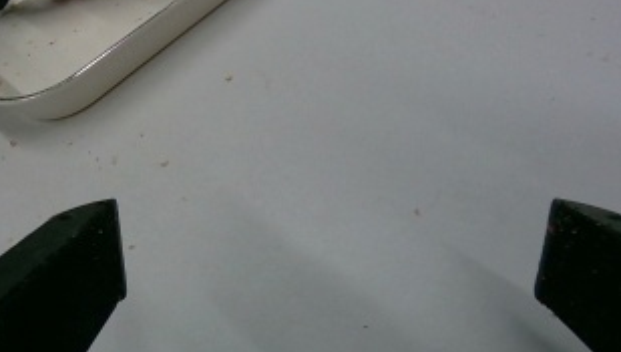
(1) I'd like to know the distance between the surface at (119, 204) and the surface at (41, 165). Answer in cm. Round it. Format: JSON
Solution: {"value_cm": 4}
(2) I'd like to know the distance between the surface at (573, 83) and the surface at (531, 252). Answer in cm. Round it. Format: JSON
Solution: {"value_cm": 7}
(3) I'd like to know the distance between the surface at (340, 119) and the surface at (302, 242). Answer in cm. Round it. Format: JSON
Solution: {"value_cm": 5}
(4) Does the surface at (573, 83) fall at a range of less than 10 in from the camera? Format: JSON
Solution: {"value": true}
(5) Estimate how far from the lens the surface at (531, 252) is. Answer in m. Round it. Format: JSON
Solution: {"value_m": 0.12}
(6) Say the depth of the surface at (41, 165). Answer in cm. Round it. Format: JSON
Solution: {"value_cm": 16}
